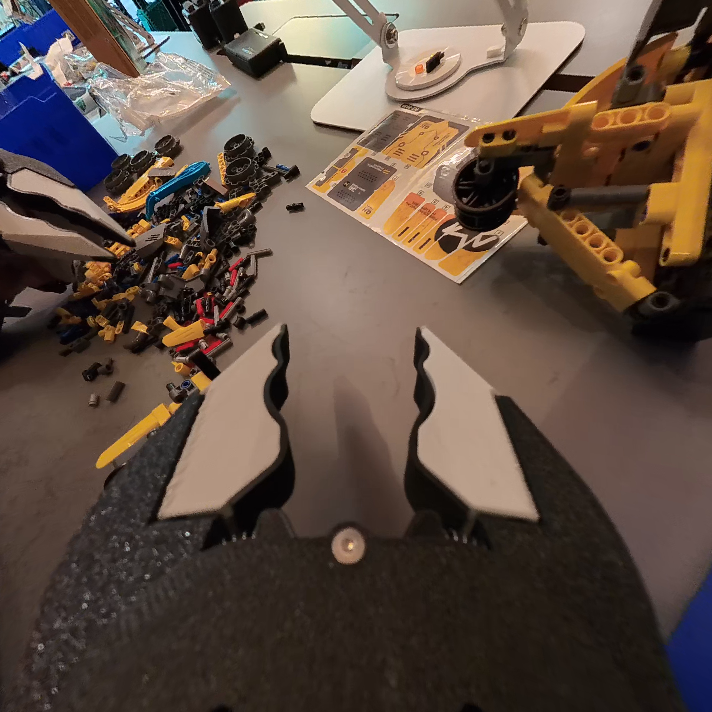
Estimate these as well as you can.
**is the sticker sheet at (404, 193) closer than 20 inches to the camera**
yes

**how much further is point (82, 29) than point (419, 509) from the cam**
roughly 21.1 inches

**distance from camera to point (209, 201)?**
roughly 12.6 inches

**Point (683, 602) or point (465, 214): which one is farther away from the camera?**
point (465, 214)

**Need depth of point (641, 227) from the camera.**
roughly 5.4 inches

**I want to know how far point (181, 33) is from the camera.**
roughly 34.8 inches

